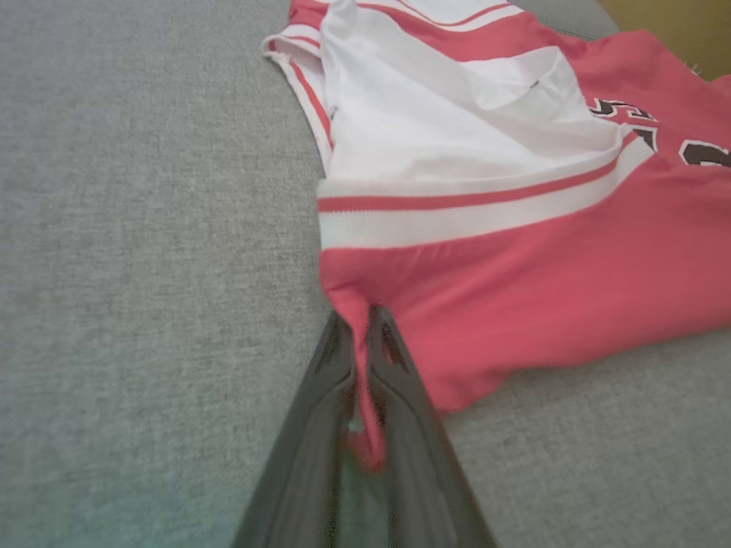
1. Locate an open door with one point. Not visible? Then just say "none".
none
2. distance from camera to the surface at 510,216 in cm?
12.1
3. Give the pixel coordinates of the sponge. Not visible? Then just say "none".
none
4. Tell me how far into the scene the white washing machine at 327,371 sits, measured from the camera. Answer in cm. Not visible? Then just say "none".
none
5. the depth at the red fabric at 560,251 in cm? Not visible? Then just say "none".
12.6
